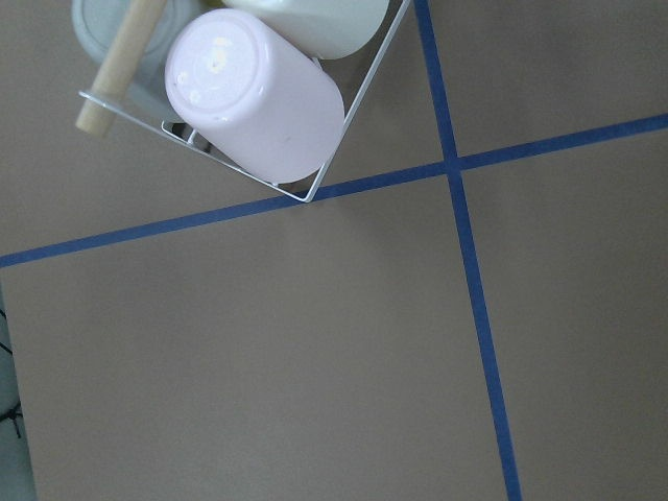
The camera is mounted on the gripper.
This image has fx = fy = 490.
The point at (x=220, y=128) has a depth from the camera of 221 millimetres.
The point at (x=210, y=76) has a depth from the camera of 217 millimetres.
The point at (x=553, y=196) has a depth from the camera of 345 millimetres.
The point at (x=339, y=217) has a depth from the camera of 372 millimetres.
